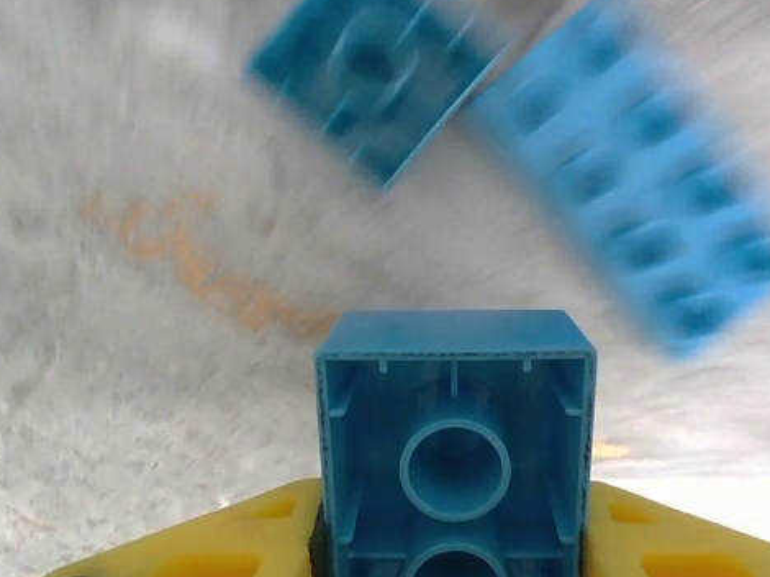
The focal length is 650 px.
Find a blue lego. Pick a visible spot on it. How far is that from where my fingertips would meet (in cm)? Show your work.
Where the fingertips would meet: at (451, 519), depth ~ 9.3 cm
Blue lego: at (454, 492), depth ~ 7.6 cm
Ahead = object depth - fingertip depth = 7.6 - 9.3 = -1.7 cm
Right of the fingertips ~ 0.0 cm
Down from the fingertips ~ -1.0 cm
Total distance = sqrt(ahead**2 + right**2 + down**2) = sqrt((-1.7)**2 + 0.0**2 + (-1.0)**2) = 2.0 cm
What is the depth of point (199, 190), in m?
0.130
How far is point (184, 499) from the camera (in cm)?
13.8
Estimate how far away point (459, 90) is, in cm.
11.0
